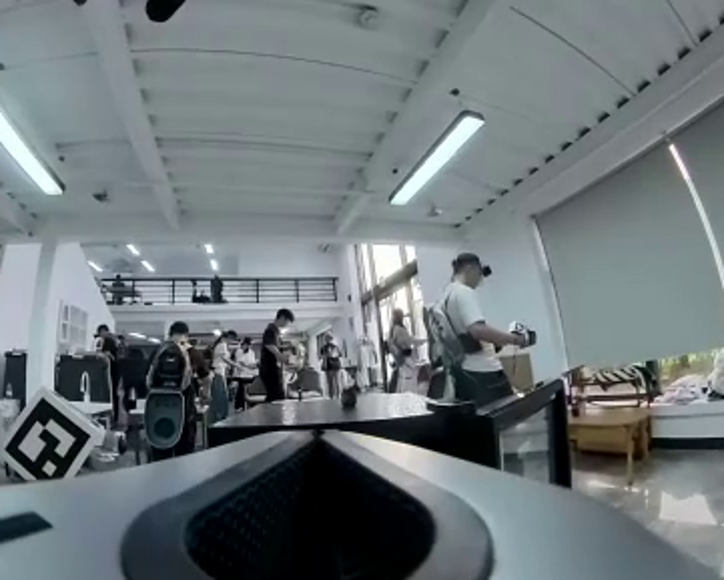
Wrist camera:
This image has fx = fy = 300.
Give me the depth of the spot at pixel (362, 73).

1.75 m

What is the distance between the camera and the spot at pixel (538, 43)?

1.56 m

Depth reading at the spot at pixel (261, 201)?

3.11 m

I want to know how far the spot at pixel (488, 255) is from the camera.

4.01 m

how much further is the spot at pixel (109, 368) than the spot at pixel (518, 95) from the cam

0.74 m

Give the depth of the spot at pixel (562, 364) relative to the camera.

3.07 m

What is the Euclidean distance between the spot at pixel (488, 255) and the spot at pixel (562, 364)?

1.66 m

